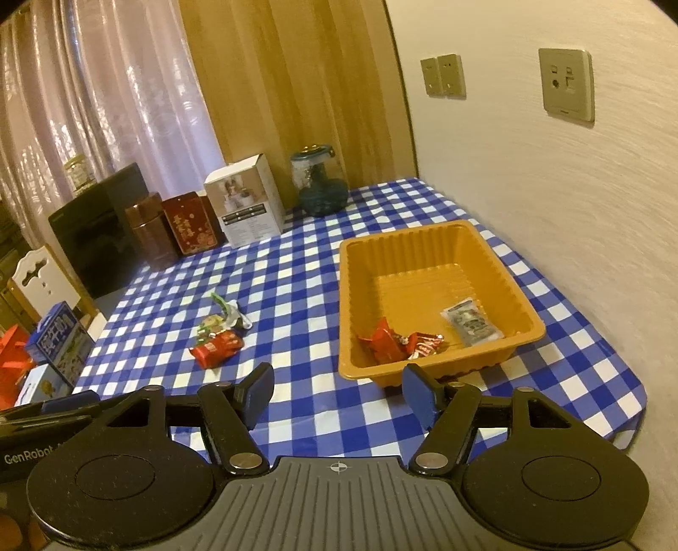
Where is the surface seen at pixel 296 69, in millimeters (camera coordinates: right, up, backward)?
(-99, 556, -640)

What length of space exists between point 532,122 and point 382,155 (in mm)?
525

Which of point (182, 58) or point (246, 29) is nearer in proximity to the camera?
point (246, 29)

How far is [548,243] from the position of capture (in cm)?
39.0

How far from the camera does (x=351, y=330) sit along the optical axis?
0.34 meters

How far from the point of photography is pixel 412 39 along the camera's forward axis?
0.54 m

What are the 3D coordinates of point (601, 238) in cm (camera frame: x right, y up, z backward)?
(31.5, 6.6, -27.6)

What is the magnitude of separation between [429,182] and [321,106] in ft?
1.15

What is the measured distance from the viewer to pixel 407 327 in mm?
414

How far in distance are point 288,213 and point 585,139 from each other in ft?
2.37

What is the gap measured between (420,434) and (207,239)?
68.8cm

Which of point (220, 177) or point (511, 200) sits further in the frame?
point (220, 177)

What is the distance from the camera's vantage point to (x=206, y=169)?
1.52 m

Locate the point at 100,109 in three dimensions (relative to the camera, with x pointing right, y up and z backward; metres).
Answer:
(-1.293, 1.009, -1.147)

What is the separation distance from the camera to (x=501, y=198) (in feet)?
1.58

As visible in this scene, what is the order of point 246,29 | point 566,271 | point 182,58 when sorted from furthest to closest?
point 182,58, point 246,29, point 566,271

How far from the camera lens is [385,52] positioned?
63.8cm

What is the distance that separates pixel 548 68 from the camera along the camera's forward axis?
0.24m

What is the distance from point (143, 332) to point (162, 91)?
55.44 inches

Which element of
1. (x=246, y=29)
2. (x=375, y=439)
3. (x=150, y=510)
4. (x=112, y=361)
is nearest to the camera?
(x=150, y=510)

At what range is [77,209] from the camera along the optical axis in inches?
30.47

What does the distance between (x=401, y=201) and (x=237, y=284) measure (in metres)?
0.43

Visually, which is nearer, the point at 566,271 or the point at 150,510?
the point at 150,510
